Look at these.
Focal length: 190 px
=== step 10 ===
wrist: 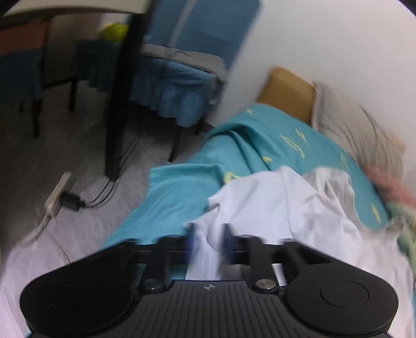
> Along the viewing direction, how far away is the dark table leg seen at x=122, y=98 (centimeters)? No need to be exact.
Approximately 48 centimetres.
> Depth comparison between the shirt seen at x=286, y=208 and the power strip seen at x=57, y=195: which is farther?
The power strip.
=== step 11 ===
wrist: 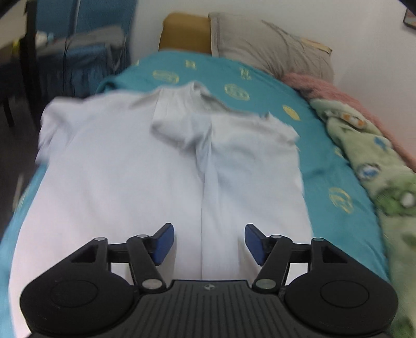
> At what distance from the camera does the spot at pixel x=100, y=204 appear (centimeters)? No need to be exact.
Approximately 16 centimetres.
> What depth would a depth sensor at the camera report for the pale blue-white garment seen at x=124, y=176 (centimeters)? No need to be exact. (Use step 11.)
Approximately 19 centimetres.
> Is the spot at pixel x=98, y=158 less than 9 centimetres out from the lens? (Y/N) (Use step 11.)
N.
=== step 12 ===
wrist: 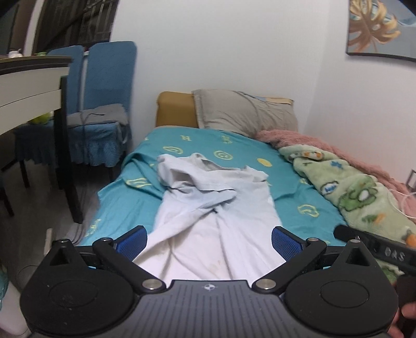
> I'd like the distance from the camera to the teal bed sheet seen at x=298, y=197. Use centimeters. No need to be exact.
Approximately 63 centimetres.
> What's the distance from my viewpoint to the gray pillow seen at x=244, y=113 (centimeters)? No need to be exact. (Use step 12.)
Approximately 108 centimetres.
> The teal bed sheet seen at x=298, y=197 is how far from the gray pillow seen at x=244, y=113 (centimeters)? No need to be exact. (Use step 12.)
Approximately 65 centimetres.
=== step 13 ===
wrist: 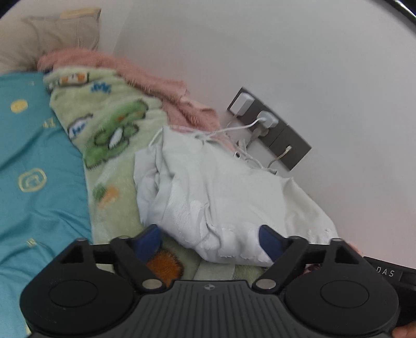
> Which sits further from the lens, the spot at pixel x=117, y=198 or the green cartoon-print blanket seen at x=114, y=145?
The green cartoon-print blanket seen at x=114, y=145.
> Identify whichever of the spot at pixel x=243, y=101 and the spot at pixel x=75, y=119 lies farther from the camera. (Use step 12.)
The spot at pixel x=243, y=101.
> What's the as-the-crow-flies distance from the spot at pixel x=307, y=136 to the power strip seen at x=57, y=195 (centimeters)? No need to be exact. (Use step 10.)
Approximately 81 centimetres.
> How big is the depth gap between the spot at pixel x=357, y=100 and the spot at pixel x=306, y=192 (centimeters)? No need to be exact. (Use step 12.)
Approximately 16 centimetres.
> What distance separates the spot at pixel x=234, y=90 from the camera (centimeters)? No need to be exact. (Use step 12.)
Approximately 122 centimetres.
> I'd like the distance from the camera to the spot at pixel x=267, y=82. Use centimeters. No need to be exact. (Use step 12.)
Approximately 120 centimetres.
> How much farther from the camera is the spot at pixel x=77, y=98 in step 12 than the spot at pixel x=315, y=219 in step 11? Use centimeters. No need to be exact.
79 centimetres.
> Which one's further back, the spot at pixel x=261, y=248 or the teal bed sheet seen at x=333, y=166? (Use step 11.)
The teal bed sheet seen at x=333, y=166.
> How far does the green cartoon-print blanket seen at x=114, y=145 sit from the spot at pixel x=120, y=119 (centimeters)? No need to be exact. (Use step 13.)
Approximately 9 centimetres.
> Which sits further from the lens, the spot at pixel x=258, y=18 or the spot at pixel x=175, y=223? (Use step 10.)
The spot at pixel x=258, y=18.
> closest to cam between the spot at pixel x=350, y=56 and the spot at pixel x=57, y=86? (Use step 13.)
The spot at pixel x=350, y=56.
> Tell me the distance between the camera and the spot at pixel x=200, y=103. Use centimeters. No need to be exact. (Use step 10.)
Approximately 71 centimetres.
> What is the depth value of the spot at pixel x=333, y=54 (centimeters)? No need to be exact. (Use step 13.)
Approximately 33 centimetres.
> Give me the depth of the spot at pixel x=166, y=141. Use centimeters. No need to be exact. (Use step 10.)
Approximately 94 centimetres.
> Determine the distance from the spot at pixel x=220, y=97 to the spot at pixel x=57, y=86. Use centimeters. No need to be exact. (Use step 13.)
Approximately 56 centimetres.
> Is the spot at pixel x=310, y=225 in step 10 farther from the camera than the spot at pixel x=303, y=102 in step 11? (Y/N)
N.
